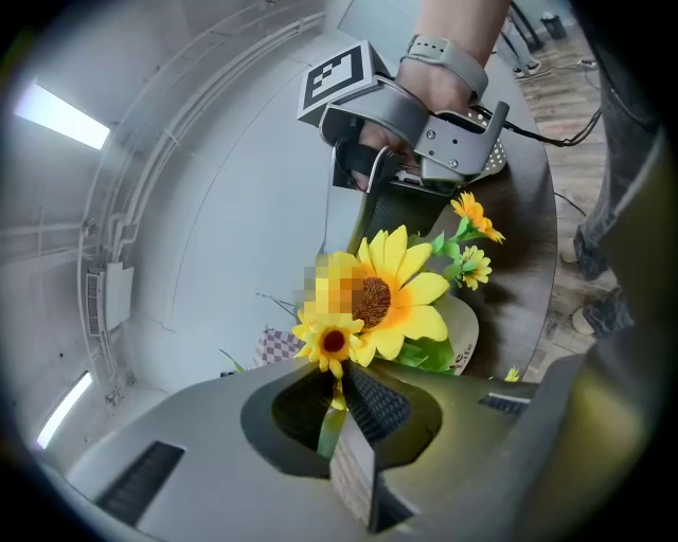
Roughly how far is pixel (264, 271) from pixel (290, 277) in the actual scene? The vector from pixel (264, 271) to pixel (290, 277) has a length of 0.37 m.
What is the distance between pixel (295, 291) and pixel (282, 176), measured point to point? As the crow flies, pixel (295, 291) to pixel (282, 176) is 1.58 m.
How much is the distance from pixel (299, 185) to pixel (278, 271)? Measured point to point, pixel (299, 185) and pixel (278, 271) are 1.18 m apart.
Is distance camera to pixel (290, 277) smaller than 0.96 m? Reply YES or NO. NO
